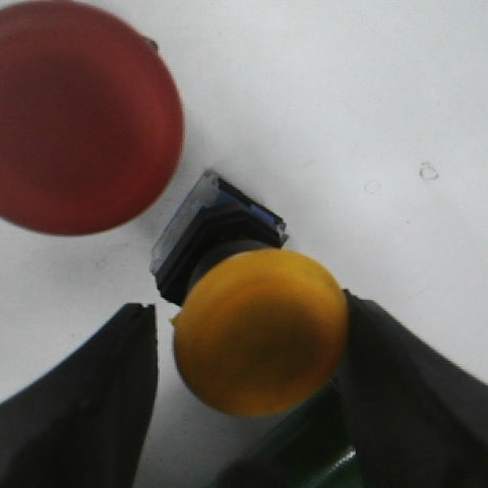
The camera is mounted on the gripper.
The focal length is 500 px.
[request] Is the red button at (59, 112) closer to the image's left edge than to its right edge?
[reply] Yes.
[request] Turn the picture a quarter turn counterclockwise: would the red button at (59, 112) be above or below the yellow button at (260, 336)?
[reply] Below.
